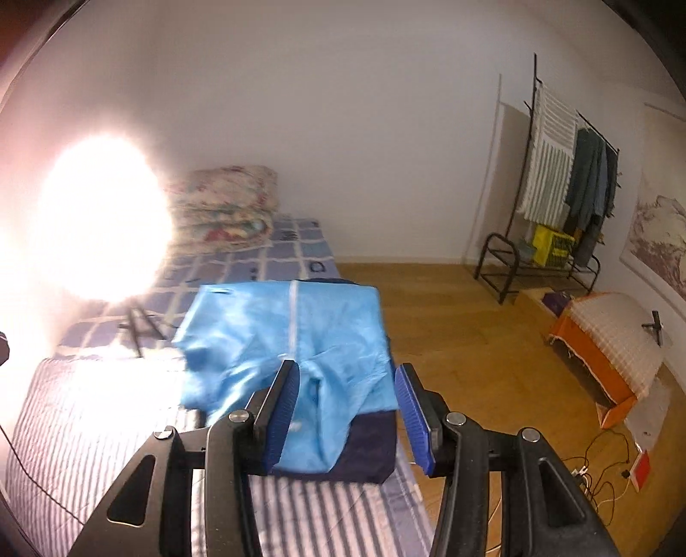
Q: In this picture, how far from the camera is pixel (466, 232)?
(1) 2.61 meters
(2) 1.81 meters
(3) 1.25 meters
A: 2
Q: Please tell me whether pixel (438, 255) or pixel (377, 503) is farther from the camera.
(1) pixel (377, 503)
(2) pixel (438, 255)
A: 2
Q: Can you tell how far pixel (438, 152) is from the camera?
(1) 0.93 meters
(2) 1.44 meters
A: 2
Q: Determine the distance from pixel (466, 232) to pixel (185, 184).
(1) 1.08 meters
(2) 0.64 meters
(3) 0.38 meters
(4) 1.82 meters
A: 4
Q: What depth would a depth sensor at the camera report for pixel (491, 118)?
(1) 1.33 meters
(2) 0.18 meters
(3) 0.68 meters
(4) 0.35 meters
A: 1
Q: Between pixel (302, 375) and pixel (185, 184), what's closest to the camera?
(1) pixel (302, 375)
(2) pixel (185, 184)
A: 1
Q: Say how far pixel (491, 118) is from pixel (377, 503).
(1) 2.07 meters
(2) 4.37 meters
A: 1
